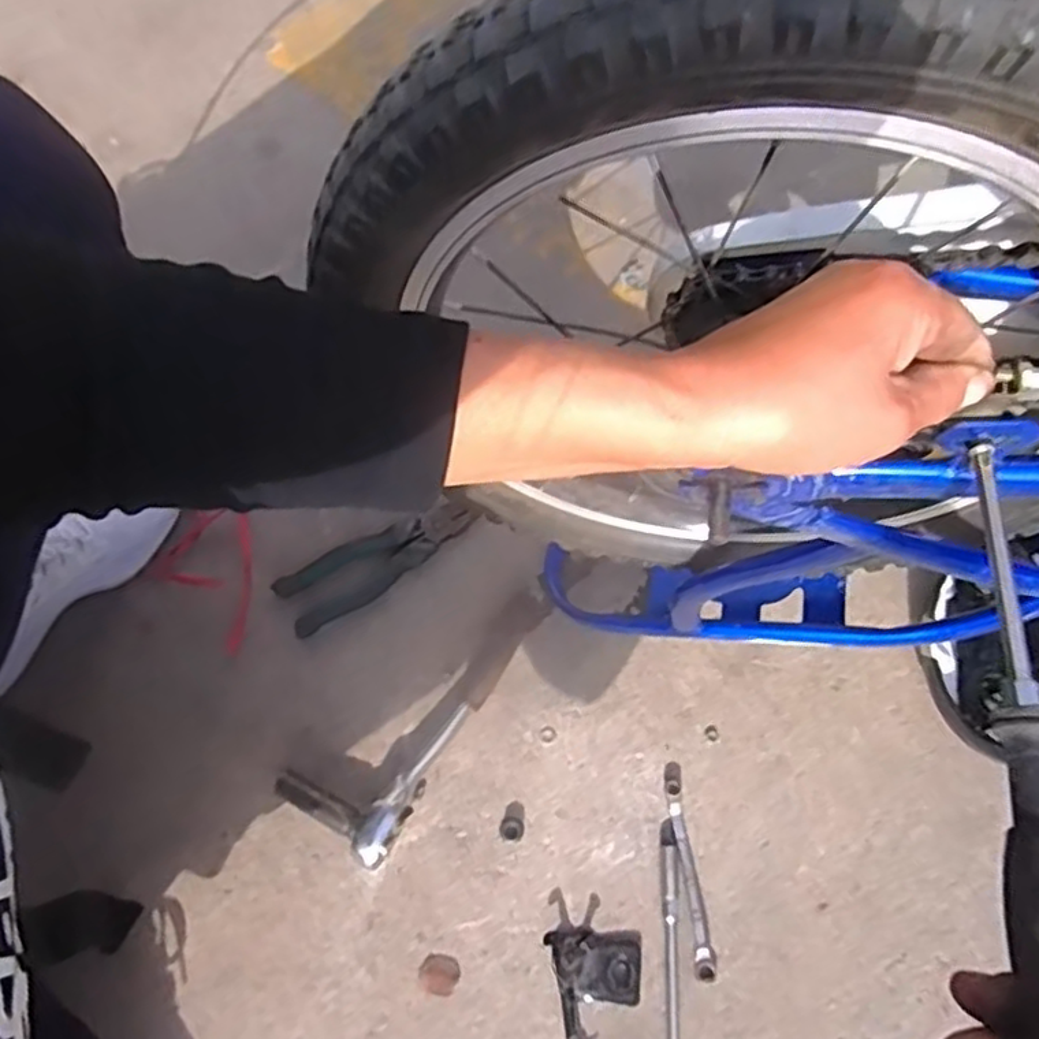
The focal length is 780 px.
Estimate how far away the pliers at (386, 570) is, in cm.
68.1
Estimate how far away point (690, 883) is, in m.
0.598
